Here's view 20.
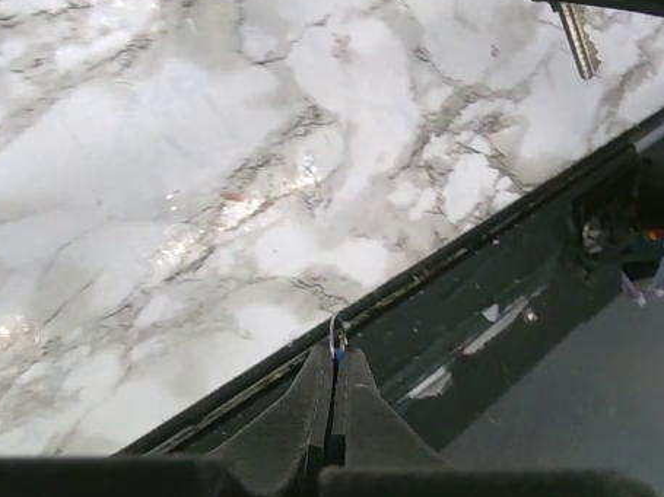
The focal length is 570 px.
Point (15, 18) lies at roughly 9.5 inches from the camera.
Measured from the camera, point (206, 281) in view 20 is 11.8 inches away.
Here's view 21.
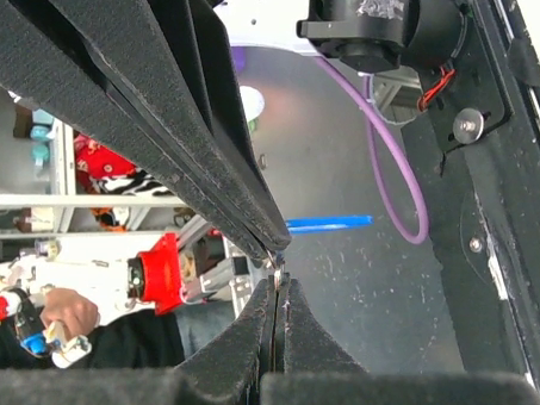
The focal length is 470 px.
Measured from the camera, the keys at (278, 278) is 5.4 inches away.
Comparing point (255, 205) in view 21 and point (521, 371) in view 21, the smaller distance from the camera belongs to point (255, 205) in view 21.
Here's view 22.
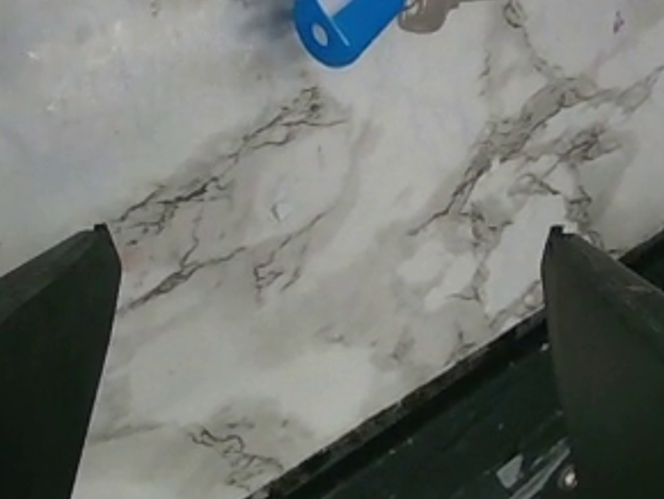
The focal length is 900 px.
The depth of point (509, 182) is 12.5 inches.
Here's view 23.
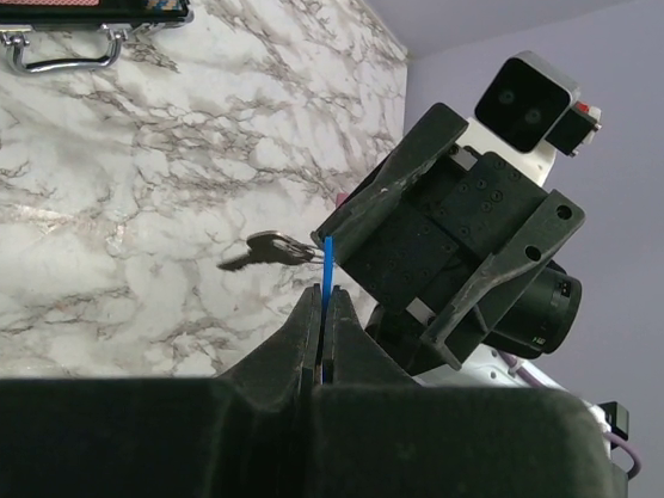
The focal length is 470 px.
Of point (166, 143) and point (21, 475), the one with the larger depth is point (166, 143).
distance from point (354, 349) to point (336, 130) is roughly 29.8 inches
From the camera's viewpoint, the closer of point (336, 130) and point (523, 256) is point (523, 256).
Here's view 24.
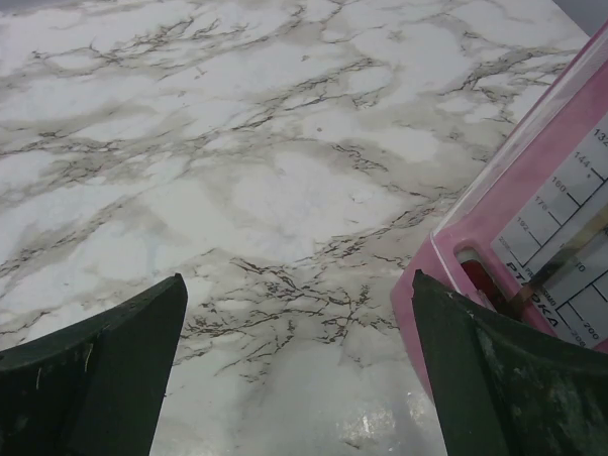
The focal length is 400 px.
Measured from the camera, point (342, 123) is 11.0 inches away.
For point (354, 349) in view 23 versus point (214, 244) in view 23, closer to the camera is point (354, 349) in view 23.
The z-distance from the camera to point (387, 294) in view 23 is 9.3 inches.
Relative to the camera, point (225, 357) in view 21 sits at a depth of 3.3 inches.
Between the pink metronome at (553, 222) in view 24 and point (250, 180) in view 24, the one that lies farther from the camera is point (250, 180) in view 24.
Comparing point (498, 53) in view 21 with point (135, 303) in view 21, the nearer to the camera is point (498, 53) in view 21.
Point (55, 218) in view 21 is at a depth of 82.2 inches.
